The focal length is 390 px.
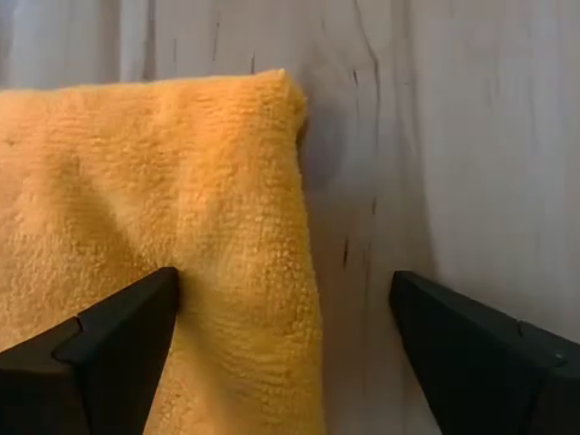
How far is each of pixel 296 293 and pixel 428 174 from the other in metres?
0.05

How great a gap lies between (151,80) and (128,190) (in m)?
0.04

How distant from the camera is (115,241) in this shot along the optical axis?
10.8 centimetres

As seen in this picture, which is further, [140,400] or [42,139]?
[42,139]

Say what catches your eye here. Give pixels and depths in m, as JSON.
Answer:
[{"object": "folded orange towel", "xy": [122, 231], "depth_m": 0.109}]

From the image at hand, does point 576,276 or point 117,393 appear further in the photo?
point 576,276

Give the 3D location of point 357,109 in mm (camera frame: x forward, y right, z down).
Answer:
(122, 20, -33)

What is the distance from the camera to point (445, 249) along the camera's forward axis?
117 millimetres

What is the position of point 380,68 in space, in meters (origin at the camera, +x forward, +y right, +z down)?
(0.122, 0.027, -0.046)

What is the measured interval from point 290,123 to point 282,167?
0.01 metres

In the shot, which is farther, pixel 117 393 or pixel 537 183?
pixel 537 183

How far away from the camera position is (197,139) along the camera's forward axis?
10.7 cm

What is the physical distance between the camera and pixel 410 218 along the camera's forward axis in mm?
118

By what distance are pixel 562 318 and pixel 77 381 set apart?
4.74 inches

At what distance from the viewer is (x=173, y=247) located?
106 millimetres

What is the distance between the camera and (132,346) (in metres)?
0.07

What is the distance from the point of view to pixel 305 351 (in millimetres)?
100

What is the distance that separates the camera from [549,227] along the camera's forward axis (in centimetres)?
11.5
